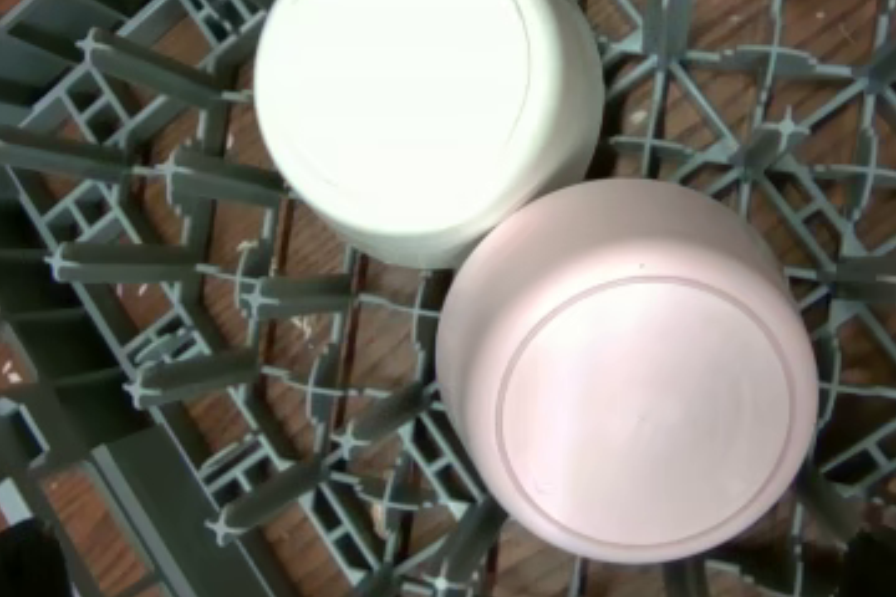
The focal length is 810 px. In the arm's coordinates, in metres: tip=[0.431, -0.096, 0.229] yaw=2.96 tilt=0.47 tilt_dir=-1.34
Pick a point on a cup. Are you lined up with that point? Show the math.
Cup: pixel (625, 369)
Going straight down, the gripper lands at: (547, 398)
Error right in the picture ~ 0.021 m
Error up in the picture ~ 0.009 m
Picture right, in the arm's axes = (cos(yaw), sin(yaw)) = (cos(2.96), sin(2.96)) = (-0.984, 0.181)
Picture up, in the arm's axes = (-sin(yaw), cos(yaw)) = (-0.181, -0.984)
Move = error right * picture right + error up * picture up = 0.021 * (-0.984, 0.181) + 0.009 * (-0.181, -0.984) = (-0.022, -0.005) m
New position = tip + move = (0.431, -0.096) + (-0.022, -0.005) = (0.409, -0.101) m
Length of the move = sqrt((-0.022)**2 + (-0.005)**2) = 0.023 m
Lined up (within 0.02 m)? 0.023 >= 0.02, so no
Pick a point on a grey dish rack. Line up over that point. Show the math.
Grey dish rack: pixel (36, 152)
Going straight down, the gripper lands at: (547, 398)
Error right in the picture ~ -0.190 m
Error up in the picture ~ 0.078 m
Picture right, in the arm's axes = (cos(yaw), sin(yaw)) = (cos(2.96), sin(2.96)) = (-0.984, 0.181)
Picture up, in the arm's axes = (-sin(yaw), cos(yaw)) = (-0.181, -0.984)
Move = error right * picture right + error up * picture up = -0.190 * (-0.984, 0.181) + 0.078 * (-0.181, -0.984) = (0.173, -0.111) m
New position = tip + move = (0.431, -0.096) + (0.173, -0.111) = (0.604, -0.207) m
Length of the move = sqrt(0.173**2 + (-0.111)**2) = 0.206 m
Lined up to begin with (within 0.02 m)? 0.206 >= 0.02, so no
